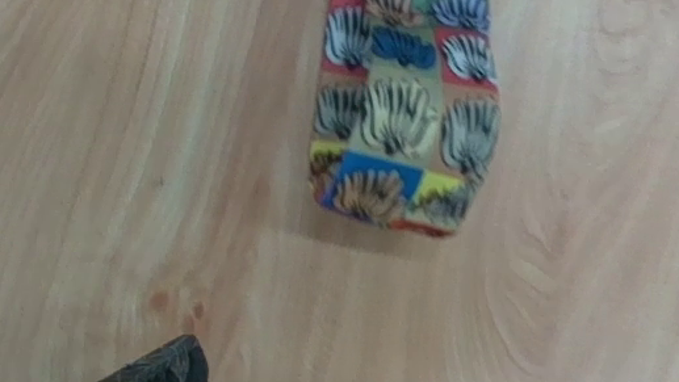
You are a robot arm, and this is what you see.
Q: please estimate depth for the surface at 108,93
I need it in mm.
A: 254
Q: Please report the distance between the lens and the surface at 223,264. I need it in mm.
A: 252
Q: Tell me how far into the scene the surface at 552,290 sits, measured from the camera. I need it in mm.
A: 248
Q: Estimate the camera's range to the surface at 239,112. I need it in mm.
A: 253
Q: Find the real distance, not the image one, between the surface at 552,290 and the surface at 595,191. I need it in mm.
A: 32
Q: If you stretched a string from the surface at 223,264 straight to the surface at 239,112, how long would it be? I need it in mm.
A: 44
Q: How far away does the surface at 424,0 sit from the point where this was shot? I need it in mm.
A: 236
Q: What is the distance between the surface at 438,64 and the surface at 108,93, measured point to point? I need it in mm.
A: 97
